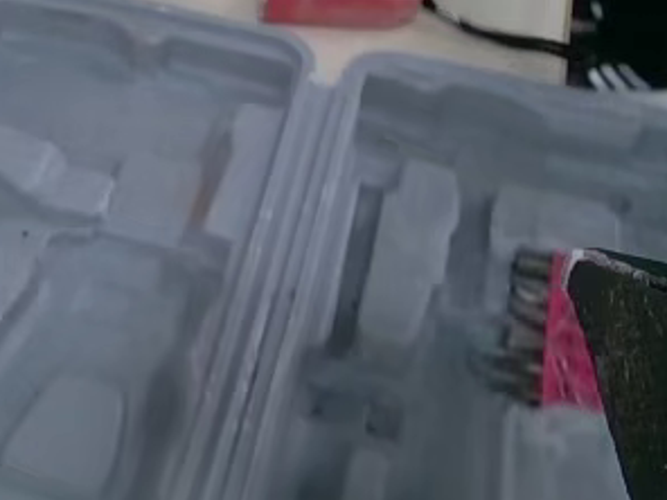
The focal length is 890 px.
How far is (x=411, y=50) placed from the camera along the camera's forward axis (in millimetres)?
319

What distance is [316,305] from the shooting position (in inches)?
9.24

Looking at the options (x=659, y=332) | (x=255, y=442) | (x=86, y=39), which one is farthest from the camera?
(x=86, y=39)

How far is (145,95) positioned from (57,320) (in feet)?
0.285

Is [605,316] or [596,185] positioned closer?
[605,316]

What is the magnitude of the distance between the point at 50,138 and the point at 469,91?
0.132 m

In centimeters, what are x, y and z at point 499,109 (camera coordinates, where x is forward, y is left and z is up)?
(28.9, -5.1, 4.5)

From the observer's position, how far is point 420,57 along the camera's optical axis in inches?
11.34

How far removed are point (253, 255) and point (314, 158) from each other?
0.125 ft

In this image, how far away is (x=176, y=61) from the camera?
0.945 feet

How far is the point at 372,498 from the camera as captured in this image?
21.8cm

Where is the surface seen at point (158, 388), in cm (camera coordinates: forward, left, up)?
(22.6, 4.5, -3.5)

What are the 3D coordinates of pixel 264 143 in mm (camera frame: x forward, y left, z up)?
(264, 21, 32)

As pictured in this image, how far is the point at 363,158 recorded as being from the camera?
0.892 feet

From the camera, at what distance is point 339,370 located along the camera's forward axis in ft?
0.768

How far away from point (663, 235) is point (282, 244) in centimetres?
11.8

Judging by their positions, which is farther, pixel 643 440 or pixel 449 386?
pixel 449 386

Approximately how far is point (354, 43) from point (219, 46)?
2.16 inches

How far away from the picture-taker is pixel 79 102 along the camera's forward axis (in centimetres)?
27.7

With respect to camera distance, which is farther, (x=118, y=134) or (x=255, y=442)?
(x=118, y=134)

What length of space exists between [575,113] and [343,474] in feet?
0.453

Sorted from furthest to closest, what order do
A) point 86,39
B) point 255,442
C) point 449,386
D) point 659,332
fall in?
1. point 86,39
2. point 449,386
3. point 255,442
4. point 659,332

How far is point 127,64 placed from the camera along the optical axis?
0.288m
